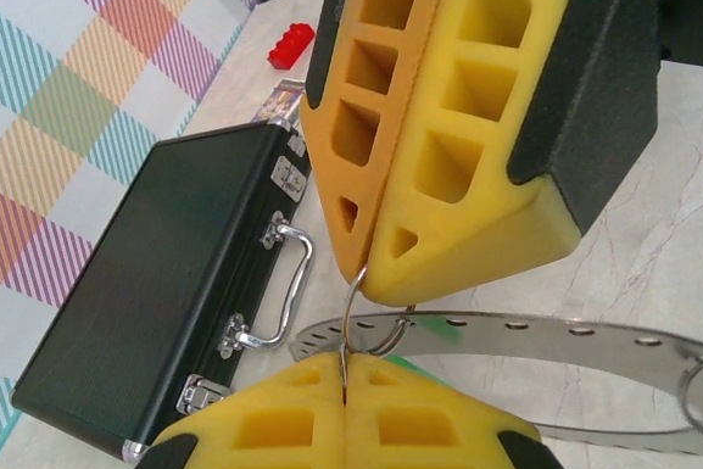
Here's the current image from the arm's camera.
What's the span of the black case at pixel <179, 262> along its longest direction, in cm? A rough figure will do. 29 cm
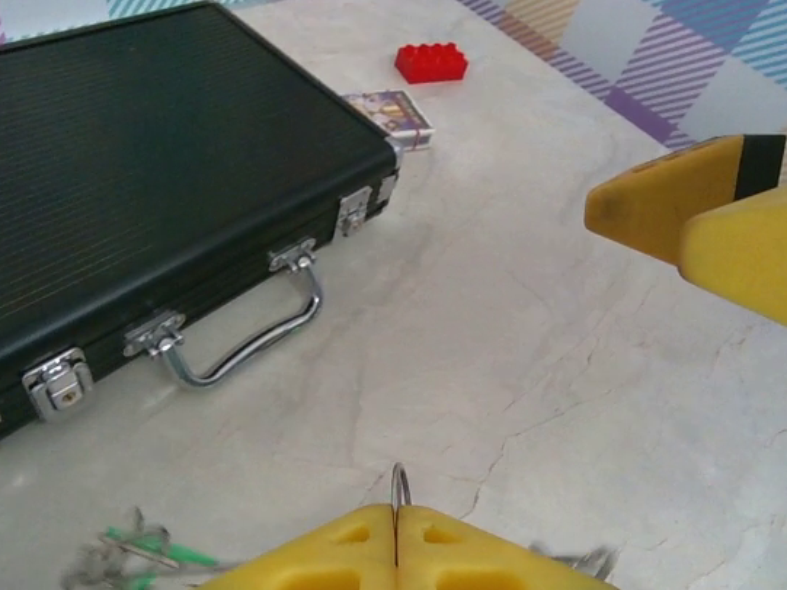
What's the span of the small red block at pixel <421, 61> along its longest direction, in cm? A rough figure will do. 7 cm
